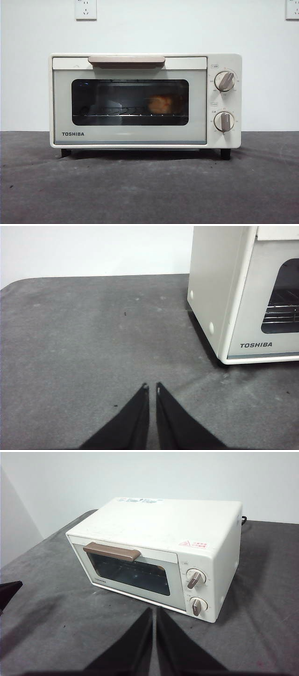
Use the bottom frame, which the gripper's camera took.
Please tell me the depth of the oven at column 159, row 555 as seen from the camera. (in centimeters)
Approx. 39.5 centimeters
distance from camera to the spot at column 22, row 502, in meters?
Approx. 1.390 meters
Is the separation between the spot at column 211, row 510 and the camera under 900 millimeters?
Yes
